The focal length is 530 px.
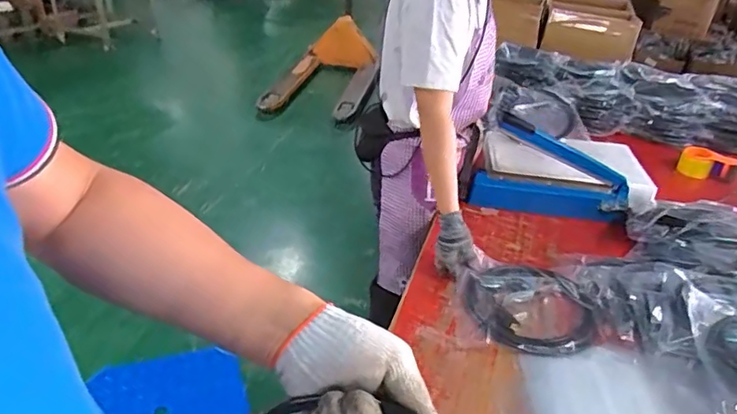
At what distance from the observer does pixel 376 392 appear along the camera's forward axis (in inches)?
16.02

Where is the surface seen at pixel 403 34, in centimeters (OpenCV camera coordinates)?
(7.3, -35.1, 107.3)

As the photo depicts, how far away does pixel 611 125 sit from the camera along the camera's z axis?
176.1 centimetres

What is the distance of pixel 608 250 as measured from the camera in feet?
4.016

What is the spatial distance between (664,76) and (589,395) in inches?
61.94

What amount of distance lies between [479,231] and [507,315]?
302 millimetres

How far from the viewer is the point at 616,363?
0.908 metres

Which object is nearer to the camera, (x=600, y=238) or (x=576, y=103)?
(x=600, y=238)

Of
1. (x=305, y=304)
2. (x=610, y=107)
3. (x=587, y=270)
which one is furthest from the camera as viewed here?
(x=610, y=107)

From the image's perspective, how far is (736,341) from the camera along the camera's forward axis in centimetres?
85.1

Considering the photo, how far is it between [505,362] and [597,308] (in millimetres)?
236

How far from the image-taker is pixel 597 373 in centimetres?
88.5

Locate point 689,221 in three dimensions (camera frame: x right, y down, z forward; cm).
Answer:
(70.3, 3.1, 112.8)

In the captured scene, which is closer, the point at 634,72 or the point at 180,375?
the point at 180,375

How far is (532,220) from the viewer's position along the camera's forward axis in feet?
4.249

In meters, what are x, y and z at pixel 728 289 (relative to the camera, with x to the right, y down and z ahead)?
(0.682, 0.157, 0.973)

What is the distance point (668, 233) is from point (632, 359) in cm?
38.0

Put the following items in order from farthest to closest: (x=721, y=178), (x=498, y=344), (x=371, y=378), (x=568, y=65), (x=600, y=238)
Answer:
(x=568, y=65)
(x=721, y=178)
(x=600, y=238)
(x=498, y=344)
(x=371, y=378)

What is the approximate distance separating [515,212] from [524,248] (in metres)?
0.153

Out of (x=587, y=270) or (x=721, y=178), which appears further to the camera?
(x=721, y=178)

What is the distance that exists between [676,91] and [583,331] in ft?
4.172

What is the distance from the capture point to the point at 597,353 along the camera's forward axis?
0.914 meters

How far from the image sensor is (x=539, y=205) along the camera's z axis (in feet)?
4.313
